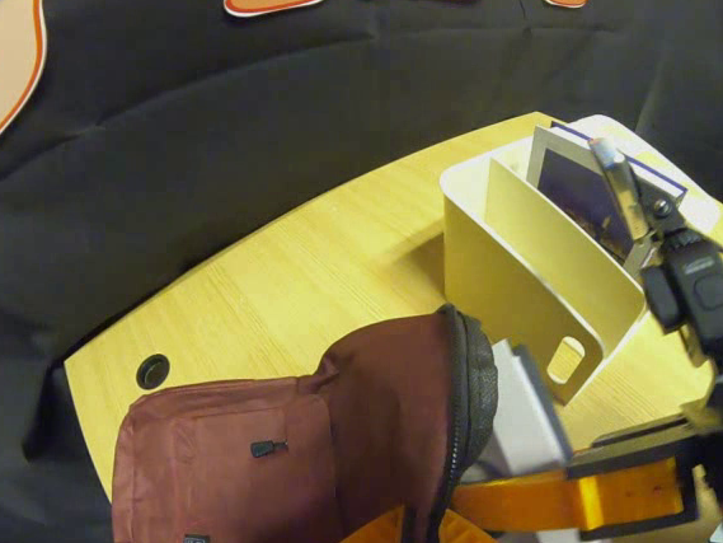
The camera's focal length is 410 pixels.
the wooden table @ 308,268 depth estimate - 54.4 cm.
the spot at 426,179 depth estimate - 64.8 cm.
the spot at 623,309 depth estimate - 34.7 cm.
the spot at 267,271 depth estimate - 55.0 cm.
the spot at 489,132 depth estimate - 72.2 cm.
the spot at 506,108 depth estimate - 69.2 cm.
